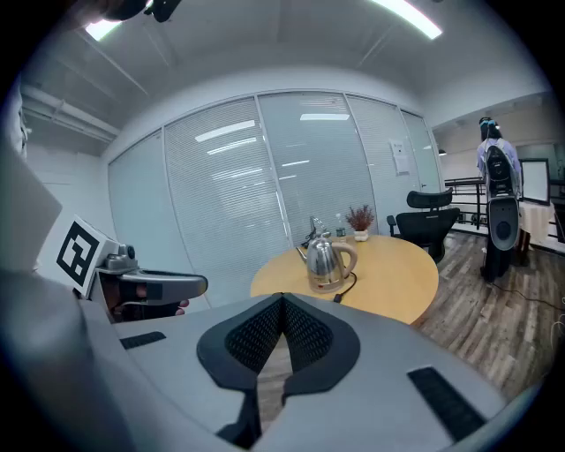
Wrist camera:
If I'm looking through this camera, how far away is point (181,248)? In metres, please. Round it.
about 1.15 metres

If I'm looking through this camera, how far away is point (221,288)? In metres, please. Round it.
about 1.26 metres

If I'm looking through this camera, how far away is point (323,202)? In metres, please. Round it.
about 1.28 metres

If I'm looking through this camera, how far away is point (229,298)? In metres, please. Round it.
about 1.28 metres

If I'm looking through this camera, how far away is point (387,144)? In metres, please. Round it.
about 1.31 metres

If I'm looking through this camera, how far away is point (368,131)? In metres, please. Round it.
about 1.26 metres

